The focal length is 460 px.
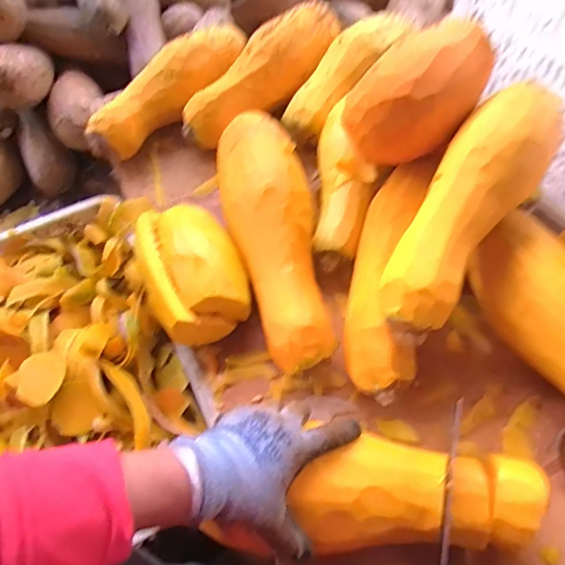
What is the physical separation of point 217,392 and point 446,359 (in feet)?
0.990

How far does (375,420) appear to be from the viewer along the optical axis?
0.564m

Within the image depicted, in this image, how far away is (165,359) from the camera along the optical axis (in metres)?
0.671

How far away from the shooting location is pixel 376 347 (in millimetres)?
539

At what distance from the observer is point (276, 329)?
0.571 metres

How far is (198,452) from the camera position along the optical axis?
38.0 cm

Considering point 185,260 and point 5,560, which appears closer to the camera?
point 5,560

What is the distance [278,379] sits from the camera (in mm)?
602

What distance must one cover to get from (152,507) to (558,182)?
0.704 m

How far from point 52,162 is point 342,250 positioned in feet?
2.733

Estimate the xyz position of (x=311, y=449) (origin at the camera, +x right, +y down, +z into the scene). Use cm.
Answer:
(2.7, 15.1, 41.7)

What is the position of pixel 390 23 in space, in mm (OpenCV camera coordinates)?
(198, -473, 821)

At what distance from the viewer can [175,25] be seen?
1141mm

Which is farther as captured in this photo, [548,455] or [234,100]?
[234,100]

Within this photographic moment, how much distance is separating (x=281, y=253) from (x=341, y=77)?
14.46 inches

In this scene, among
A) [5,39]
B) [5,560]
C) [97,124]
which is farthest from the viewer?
[5,39]

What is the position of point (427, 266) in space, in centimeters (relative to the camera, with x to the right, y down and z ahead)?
(15.5, -1.8, 48.4)

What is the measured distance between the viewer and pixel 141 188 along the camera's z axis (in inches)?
31.65

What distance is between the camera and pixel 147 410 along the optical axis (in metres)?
0.605

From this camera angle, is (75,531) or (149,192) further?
(149,192)

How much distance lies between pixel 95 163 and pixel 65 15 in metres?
0.350

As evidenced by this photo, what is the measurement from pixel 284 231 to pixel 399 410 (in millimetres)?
274

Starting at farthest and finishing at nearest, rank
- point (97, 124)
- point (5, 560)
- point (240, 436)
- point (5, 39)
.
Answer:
point (5, 39) → point (97, 124) → point (240, 436) → point (5, 560)
